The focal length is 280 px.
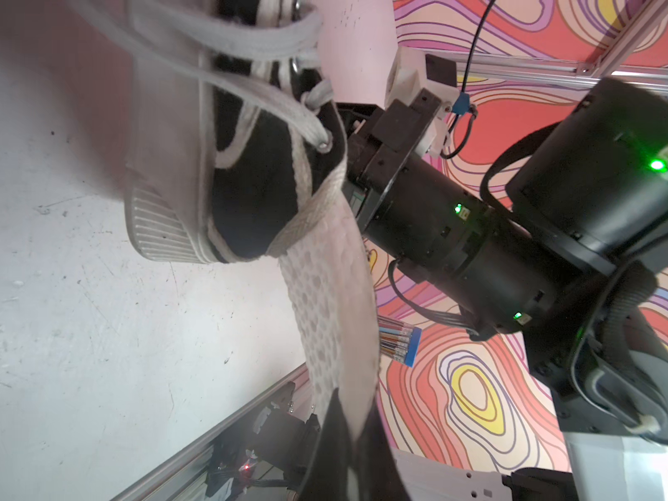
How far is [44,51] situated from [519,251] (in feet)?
0.819

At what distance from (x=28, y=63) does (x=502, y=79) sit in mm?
818

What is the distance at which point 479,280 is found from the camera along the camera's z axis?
15.3cm

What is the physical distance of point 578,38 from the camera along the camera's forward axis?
54.3 cm

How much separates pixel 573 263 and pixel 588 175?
0.043 metres

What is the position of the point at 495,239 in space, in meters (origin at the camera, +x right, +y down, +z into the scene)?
(0.089, -0.006, 0.150)

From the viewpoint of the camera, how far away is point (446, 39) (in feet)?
2.098

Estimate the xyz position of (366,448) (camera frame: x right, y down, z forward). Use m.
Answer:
(0.008, 0.045, 0.068)

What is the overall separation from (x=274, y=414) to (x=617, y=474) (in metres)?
0.372

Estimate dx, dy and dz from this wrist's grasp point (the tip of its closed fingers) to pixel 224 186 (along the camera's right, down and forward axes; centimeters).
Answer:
(-4.6, -7.2, 1.4)

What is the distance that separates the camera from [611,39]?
523 millimetres

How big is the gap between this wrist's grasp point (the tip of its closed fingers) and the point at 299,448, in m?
0.345

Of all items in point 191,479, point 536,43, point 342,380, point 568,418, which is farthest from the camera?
point 536,43

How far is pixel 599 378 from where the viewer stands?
137 millimetres

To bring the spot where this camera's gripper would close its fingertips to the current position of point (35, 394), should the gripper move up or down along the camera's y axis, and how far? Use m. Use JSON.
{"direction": "down", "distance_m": 0.026}

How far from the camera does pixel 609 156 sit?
11.2cm

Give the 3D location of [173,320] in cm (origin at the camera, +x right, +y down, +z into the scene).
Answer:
(-13.3, 5.4, 23.9)

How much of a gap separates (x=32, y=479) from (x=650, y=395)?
33.9 centimetres

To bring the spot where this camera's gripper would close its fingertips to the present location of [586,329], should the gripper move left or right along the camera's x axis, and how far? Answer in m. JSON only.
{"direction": "right", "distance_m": 0.123}

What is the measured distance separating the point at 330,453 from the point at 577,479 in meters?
0.234

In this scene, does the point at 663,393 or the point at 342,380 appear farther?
the point at 663,393

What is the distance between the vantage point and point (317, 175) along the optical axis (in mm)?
91

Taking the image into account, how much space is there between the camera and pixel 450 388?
63.6 cm

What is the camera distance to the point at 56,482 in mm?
186

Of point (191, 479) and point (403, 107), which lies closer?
point (403, 107)

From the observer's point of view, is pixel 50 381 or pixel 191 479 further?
pixel 191 479

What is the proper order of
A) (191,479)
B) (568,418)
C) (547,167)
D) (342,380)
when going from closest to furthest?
(342,380) < (547,167) < (568,418) < (191,479)
